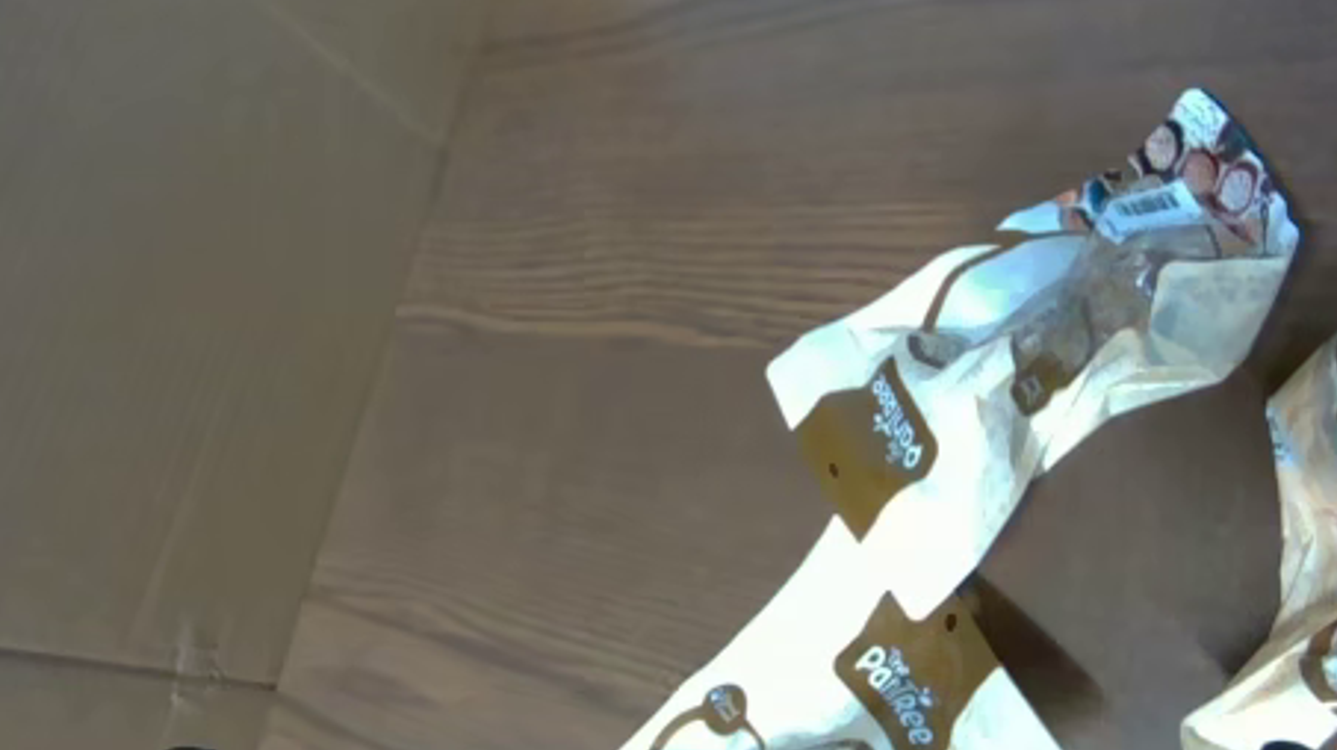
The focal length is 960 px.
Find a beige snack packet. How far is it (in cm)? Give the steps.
Position in the image: (1087, 317)
Endpoints: (830, 497), (1285, 205)
Size in pixels = √((1285 − 830)² + (497 − 205)²) = 541 px
Actual size ≈ 20.9 cm
Depth = focal length × actual size / size in pixels = 960 × 20.9 / 541 = 37.1 cm
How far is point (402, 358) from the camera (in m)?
0.639
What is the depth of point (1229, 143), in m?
0.385
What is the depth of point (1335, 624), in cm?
30.5
